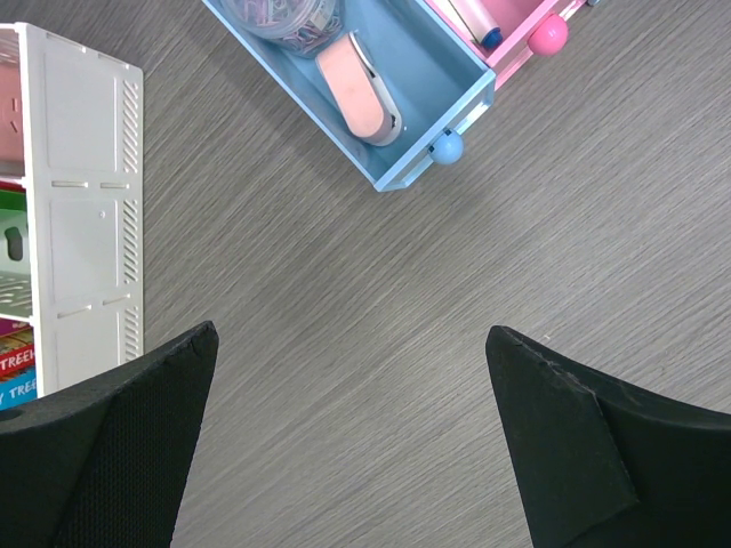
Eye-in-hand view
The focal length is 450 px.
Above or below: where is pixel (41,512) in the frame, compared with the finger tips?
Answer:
Below.
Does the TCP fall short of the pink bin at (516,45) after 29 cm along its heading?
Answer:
No.
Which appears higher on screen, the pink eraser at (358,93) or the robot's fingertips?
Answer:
The pink eraser at (358,93).
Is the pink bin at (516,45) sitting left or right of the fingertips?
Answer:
Right.
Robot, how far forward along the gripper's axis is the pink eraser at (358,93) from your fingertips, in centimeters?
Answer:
15.3 cm.
